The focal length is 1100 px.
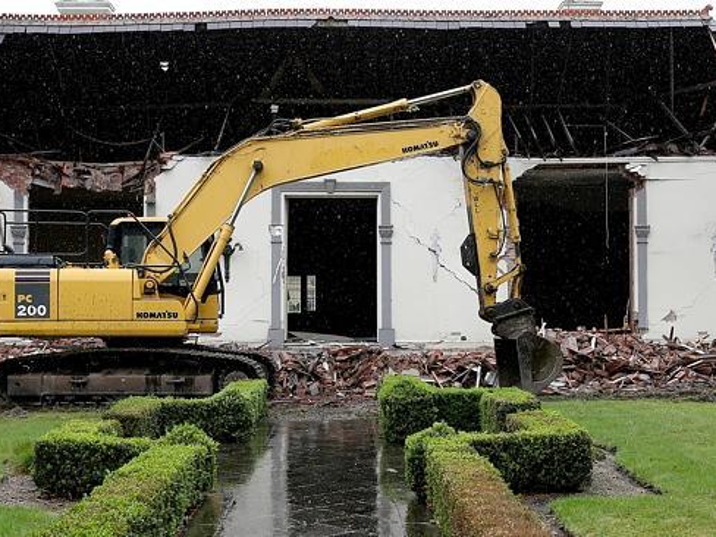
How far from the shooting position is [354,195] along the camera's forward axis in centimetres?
2419

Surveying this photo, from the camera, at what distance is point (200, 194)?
15.7 metres

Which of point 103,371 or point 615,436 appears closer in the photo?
point 615,436

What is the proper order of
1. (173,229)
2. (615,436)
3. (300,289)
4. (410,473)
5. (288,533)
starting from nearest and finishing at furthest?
(288,533) → (410,473) → (615,436) → (173,229) → (300,289)

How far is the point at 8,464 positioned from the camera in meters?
10.6

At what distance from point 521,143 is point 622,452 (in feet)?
49.7

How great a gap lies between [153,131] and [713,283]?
13.7 meters

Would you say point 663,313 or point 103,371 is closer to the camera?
point 103,371

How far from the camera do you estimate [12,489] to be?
9612mm

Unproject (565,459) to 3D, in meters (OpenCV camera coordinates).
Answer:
(1.79, 1.66, 9.50)

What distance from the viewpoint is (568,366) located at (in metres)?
18.9

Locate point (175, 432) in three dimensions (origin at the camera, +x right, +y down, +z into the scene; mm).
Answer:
(-1608, 1440, 9614)

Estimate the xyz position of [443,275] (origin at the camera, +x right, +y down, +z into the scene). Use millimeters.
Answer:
(1871, 144, 23927)

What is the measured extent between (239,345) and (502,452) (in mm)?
14581

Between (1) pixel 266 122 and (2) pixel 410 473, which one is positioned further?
(1) pixel 266 122

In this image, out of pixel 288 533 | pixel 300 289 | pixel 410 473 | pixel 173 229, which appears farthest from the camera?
pixel 300 289

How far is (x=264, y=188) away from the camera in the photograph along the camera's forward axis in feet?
51.5

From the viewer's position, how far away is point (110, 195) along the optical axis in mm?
26477

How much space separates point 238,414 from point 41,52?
607 inches

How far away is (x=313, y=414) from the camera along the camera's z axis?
16.1 metres

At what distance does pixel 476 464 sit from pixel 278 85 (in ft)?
64.7

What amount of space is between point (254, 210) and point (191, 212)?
8.06m

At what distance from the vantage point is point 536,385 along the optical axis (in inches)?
589
